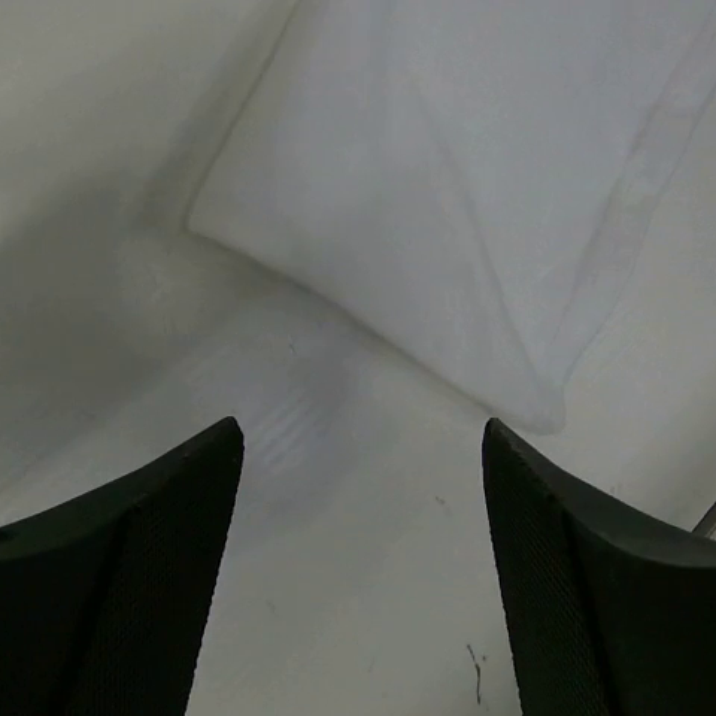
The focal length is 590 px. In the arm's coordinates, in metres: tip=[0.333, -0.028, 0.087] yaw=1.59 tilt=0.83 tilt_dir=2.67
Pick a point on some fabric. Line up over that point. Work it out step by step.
Fabric: pixel (449, 164)
Going straight down, the gripper lands at: (275, 378)
Offset right in the image ≈ 0.073 m
Offset up in the image ≈ 0.080 m
Image right, in the arm's axes = (cos(yaw), sin(yaw)) = (cos(1.59), sin(1.59)) = (-0.019, 1.000)
Image up, in the arm's axes = (-sin(yaw), cos(yaw)) = (-1.000, -0.019)
Move = offset right × image right + offset up × image up = 0.073 × (-0.019, 1.000) + 0.080 × (-1.000, -0.019) = (-0.081, 0.071) m
Target = tip + move = (0.333, -0.028) + (-0.081, 0.071) = (0.252, 0.043) m
Length of the move = √((-0.081)² + 0.071²) = 0.108 m
Lined up before moving (within 0.02 m)? 0.108 ≥ 0.02, so no
